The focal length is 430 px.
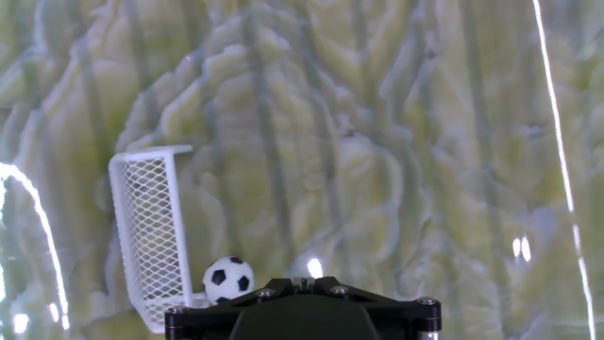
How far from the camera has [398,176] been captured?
1.063 ft

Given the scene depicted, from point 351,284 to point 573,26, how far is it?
0.837 feet

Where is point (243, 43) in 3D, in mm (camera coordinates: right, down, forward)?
(-46, -96, 312)

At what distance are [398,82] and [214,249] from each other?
0.613 ft

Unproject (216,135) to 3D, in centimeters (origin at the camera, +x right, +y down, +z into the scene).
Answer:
(-6.6, -3.0, 31.7)

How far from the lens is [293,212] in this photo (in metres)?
0.324

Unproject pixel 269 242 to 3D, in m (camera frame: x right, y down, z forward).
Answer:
(-0.028, 0.051, 0.325)

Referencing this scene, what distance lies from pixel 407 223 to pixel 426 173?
0.134 feet

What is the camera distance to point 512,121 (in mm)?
322

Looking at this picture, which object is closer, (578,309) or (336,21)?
(336,21)

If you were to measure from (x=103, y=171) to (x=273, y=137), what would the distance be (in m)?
0.128

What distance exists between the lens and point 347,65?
0.315 m

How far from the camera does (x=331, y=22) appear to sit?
1.024 ft

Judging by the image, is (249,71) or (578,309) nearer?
(249,71)

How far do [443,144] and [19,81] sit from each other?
31.4 cm

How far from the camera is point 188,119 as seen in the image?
1.034 ft

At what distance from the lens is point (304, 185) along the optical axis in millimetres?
322

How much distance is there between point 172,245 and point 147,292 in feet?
0.122

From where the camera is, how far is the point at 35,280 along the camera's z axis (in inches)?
12.58

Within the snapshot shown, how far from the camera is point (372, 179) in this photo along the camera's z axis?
1.062 ft
